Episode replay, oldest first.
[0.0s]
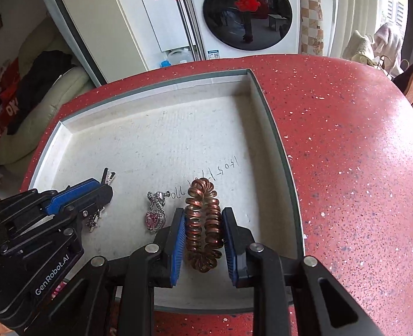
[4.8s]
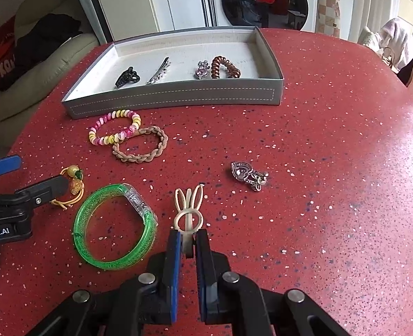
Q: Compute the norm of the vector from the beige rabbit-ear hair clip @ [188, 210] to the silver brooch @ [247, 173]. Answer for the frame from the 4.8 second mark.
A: 67 millimetres.
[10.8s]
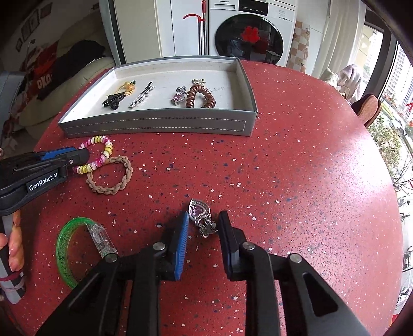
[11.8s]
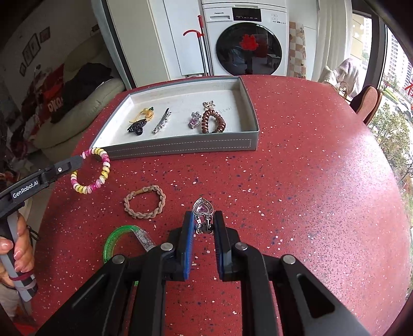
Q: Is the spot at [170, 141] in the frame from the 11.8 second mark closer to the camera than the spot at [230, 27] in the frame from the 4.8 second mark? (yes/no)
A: Yes.
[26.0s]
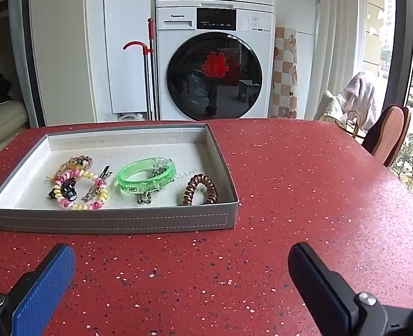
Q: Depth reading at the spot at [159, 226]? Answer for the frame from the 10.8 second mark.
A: 127 millimetres.
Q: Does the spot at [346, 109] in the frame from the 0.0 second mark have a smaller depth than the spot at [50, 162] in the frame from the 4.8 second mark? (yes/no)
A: Yes.
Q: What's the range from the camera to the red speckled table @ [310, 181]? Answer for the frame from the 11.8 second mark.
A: 179 millimetres.
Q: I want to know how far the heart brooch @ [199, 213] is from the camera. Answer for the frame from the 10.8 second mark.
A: 129 millimetres.
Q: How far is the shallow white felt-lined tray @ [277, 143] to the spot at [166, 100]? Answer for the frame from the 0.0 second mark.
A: 145 millimetres.
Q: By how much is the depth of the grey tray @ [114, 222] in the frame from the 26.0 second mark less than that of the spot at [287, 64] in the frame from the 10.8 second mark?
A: 647 millimetres.
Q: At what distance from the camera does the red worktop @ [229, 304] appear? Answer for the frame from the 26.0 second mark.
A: 188 millimetres.
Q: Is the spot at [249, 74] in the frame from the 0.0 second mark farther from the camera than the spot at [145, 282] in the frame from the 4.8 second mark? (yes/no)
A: Yes.
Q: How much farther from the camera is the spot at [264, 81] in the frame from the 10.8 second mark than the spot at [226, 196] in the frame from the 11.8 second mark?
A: 78 millimetres.
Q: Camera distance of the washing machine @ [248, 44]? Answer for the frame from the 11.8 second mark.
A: 808 millimetres.
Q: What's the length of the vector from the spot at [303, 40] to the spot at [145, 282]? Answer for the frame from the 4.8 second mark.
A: 497 millimetres.
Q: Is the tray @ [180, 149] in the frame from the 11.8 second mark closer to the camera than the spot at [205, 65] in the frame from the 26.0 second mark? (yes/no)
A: Yes.
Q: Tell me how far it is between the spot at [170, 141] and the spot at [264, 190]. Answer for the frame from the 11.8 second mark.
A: 140 millimetres.
